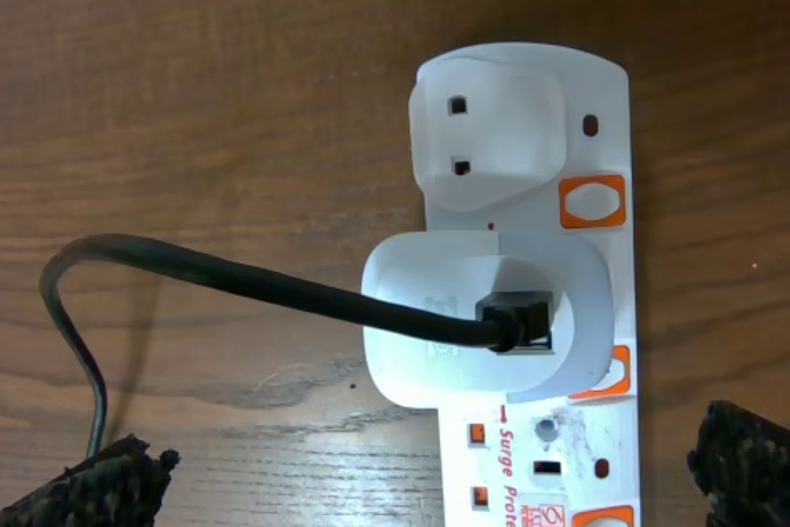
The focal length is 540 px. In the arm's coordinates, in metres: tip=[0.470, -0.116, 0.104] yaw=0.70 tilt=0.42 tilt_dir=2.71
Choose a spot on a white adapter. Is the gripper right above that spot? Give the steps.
White adapter: at (517, 105)
Going straight down, the gripper lands at: (440, 388)
Error right in the picture ≈ 0.019 m
Error up in the picture ≈ 0.080 m
Picture right, in the arm's axes = (cos(yaw), sin(yaw)) = (cos(0.70), sin(0.70)) = (0.765, 0.644)
Picture up, in the arm's axes = (-sin(yaw), cos(yaw)) = (-0.644, 0.765)
Move = error right × picture right + error up × picture up = 0.019 × (0.765, 0.644) + 0.080 × (-0.644, 0.765) = (-0.037, 0.073) m
New position = tip + move = (0.470, -0.116) + (-0.037, 0.073) = (0.433, -0.043) m
Length of the move = √((-0.037)² + 0.073²) = 0.082 m
Lined up (within 0.02 m)? 0.082 ≥ 0.02, so no
